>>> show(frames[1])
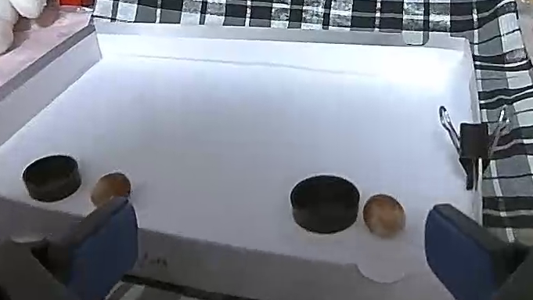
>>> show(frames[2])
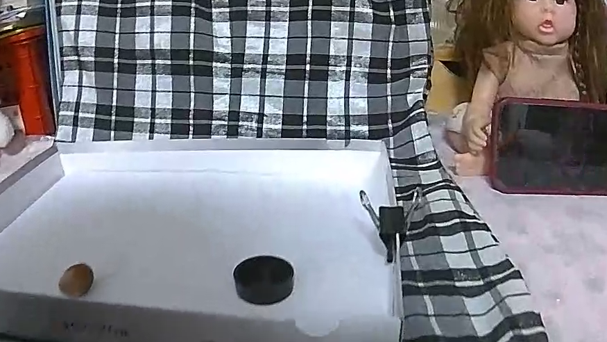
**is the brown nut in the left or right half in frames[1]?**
right

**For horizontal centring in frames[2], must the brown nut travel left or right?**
right

